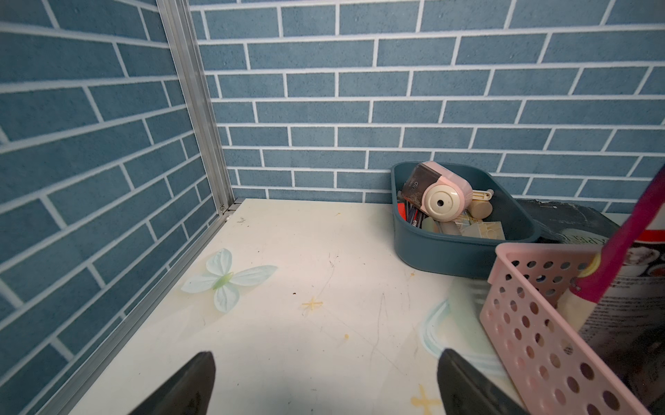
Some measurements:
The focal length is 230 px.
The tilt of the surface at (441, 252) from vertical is 6 deg.
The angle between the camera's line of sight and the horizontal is 29 deg.
